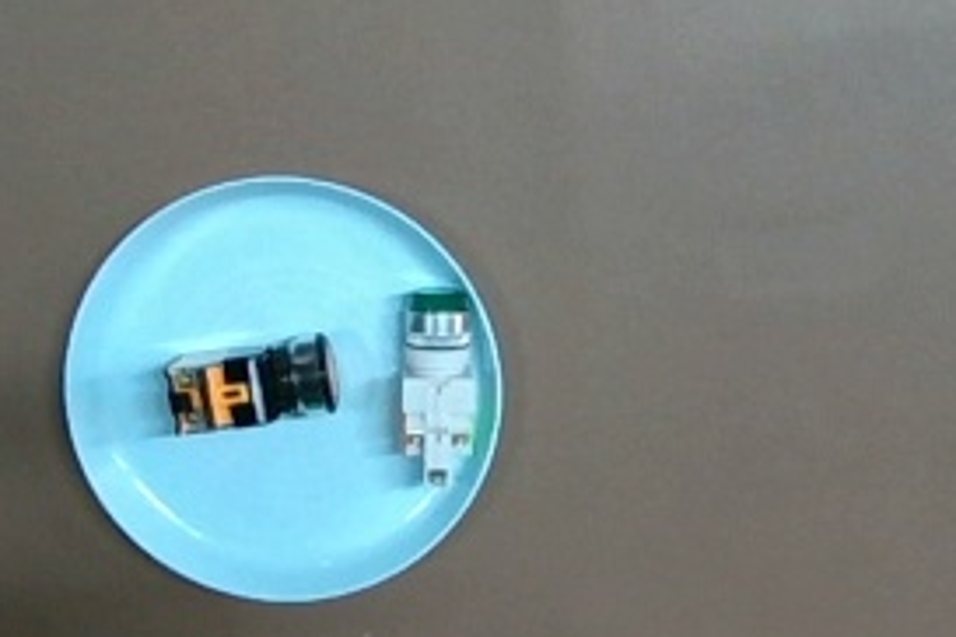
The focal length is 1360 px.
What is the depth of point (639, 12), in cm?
56.6
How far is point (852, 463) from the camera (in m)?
0.607
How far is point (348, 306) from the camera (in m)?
0.585
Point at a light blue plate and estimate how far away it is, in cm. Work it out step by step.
Pixel: (292, 509)
Opposite edges: (64, 390), (502, 390)
Size in the image = 502 - 64 = 438 px
Actual size ≈ 18.8 cm
Depth = focal length × actual size / size in the image = 1360 × 18.8 / 438 = 58.4 cm
